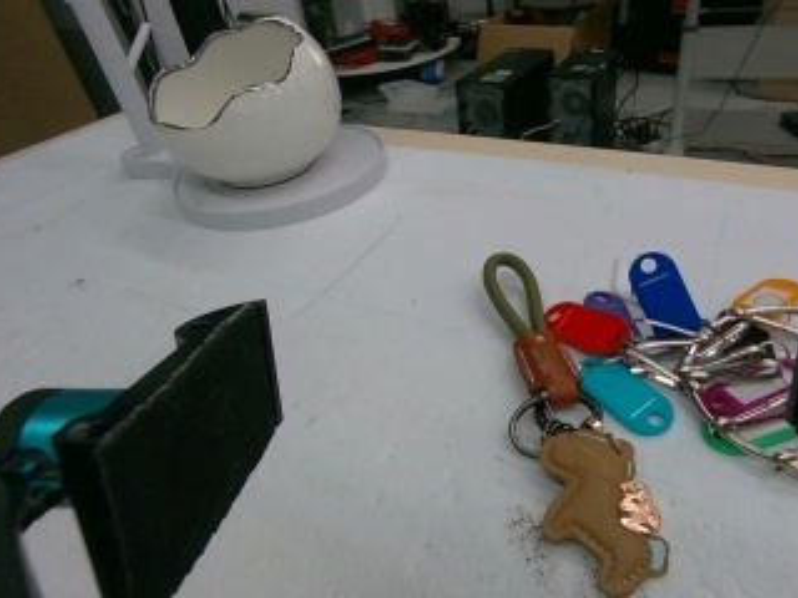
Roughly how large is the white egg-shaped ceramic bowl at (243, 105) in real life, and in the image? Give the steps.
Physical span ≈ 12.8 cm
Edges: (168, 151), (330, 63)
Span in pixels = sqrt((330 - 168)^2 + (151 - 63)^2) = 184 px
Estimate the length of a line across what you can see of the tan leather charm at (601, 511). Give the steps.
Physical span ≈ 3.7 cm
Edges: (545, 520), (651, 505)
Span in pixels = sqrt((651 - 545)^2 + (520 - 505)^2) = 107 px
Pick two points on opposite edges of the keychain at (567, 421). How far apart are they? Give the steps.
Physical span ≈ 3.7 cm
Edges: (514, 443), (600, 408)
Span in pixels = sqrt((600 - 514)^2 + (443 - 408)^2) = 93 px
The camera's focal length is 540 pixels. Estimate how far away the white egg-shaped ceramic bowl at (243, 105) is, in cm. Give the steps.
Distance = focal length * physical span / span in pixels = 540 * 12.8 / 184 = 37.6 cm
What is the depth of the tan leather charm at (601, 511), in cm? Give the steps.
Distance = focal length * physical span / span in pixels = 540 * 3.7 / 107 = 18.7 cm
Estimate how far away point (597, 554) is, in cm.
17.6
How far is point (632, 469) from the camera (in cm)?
19.7
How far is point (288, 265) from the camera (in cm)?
34.0
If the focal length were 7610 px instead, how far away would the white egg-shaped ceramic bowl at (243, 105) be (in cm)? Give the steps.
Distance = focal length * physical span / span in pixels = 7610 * 12.8 / 184 = 529.4 cm
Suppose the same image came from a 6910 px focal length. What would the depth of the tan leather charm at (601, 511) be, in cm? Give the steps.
Distance = focal length * physical span / span in pixels = 6910 * 3.7 / 107 = 238.9 cm
